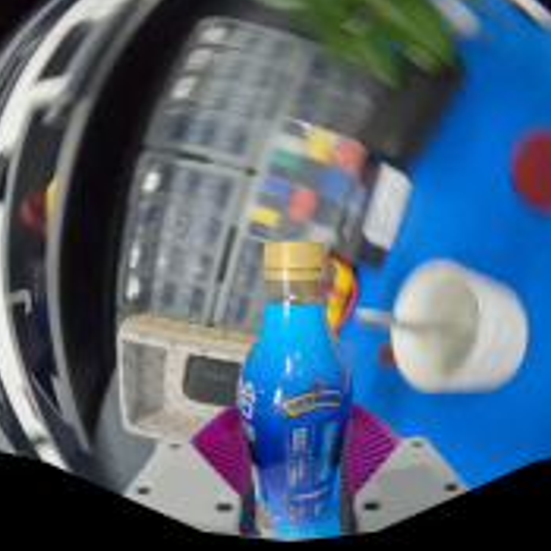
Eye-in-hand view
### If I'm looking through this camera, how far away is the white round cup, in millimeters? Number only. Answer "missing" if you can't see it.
172

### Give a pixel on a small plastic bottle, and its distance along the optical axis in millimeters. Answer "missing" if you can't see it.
x=300, y=407, 94 millimetres

